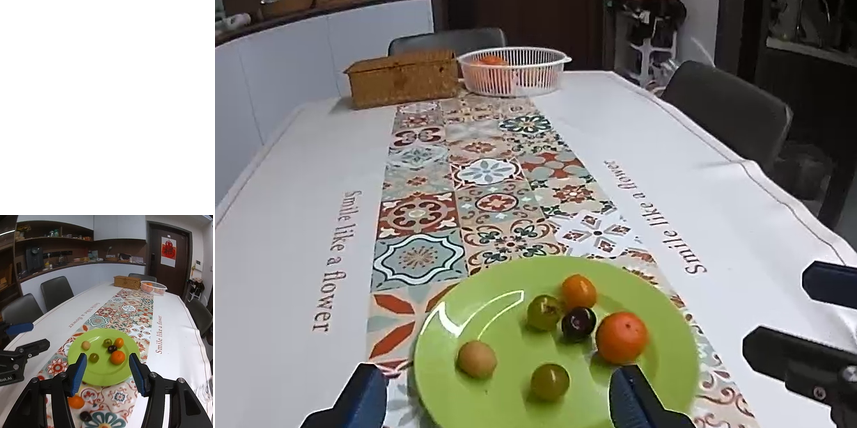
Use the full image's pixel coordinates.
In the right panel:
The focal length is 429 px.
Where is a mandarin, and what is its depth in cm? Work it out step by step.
Pixel: (621, 336)
Edge pixels: (601, 358), (640, 320)
Span in pixels = sqrt((640 - 601)**2 + (358 - 320)**2) = 54 px
Actual span ~ 4.1 cm
Distance = focal length * actual span / span in pixels = 429 * 4.1 / 54 = 32.6 cm
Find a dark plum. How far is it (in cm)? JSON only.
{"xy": [578, 325], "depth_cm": 32.7}
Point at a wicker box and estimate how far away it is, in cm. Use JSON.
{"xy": [401, 77], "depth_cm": 88.6}
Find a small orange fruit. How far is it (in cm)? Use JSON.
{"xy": [578, 292], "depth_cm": 35.2}
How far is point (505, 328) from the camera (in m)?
0.35
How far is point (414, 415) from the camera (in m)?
0.30
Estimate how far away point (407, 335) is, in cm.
36.1
